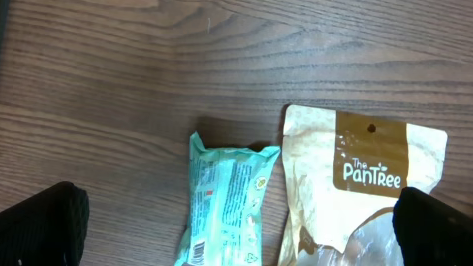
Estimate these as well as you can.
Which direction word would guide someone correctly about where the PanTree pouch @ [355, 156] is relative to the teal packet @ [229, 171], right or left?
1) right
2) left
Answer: 1)
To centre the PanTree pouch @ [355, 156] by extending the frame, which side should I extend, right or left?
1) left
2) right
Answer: 2)
